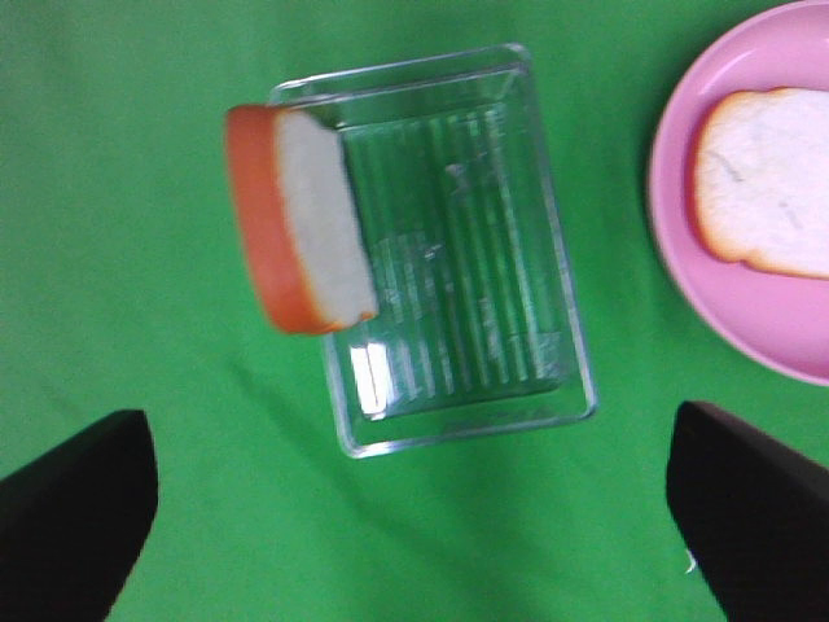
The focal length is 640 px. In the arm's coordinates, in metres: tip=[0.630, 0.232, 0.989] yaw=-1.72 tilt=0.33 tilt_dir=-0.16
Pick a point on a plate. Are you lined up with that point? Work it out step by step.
Plate: pixel (772, 316)
Going straight down, the gripper lands at: (401, 322)
Offset right in the picture ≈ 0.213 m
Offset up in the picture ≈ 0.008 m
Picture right, in the arm's axes = (cos(yaw), sin(yaw)) = (cos(-1.72), sin(-1.72)) = (-0.149, -0.989)
Picture up, in the arm's axes = (-sin(yaw), cos(yaw)) = (0.989, -0.149)
Move = offset right × picture right + offset up × picture up = 0.213 × (-0.149, -0.989) + 0.008 × (0.989, -0.149) = (-0.024, -0.212) m
New position = tip + move = (0.630, 0.232) + (-0.024, -0.212) = (0.606, 0.020) m
Length of the move = √((-0.024)² + (-0.212)²) = 0.213 m
Lined up (within 0.02 m)? 0.213 ≥ 0.02, so no
